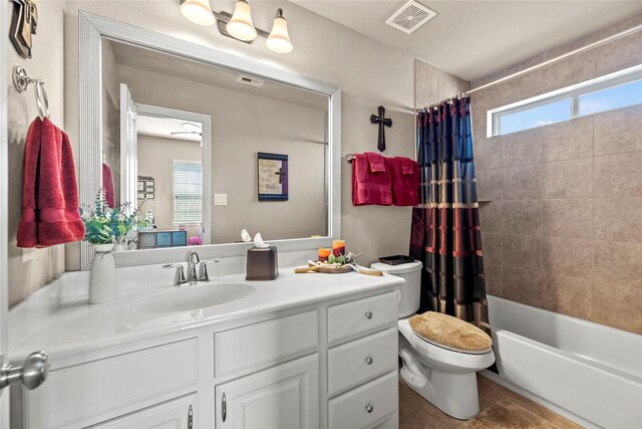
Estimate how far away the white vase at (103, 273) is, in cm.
101.9
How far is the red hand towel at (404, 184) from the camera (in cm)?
206.2
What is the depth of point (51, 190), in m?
0.79
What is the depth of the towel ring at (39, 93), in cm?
80.5
